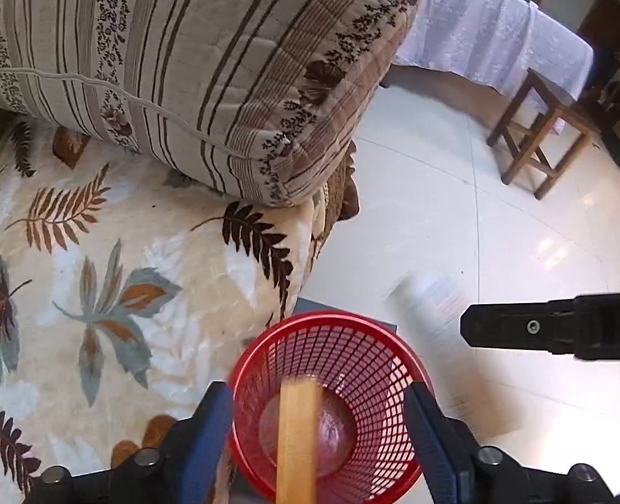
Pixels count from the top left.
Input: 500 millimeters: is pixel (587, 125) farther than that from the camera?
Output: Yep.
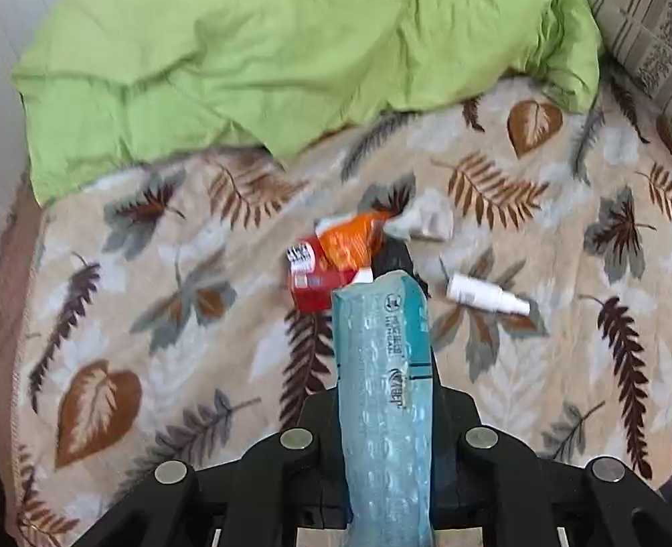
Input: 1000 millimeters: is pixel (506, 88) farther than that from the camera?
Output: Nope.
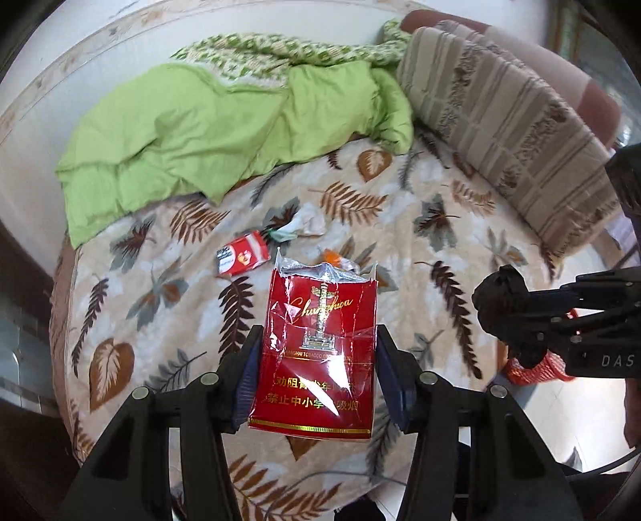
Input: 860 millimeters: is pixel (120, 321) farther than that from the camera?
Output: Nope.
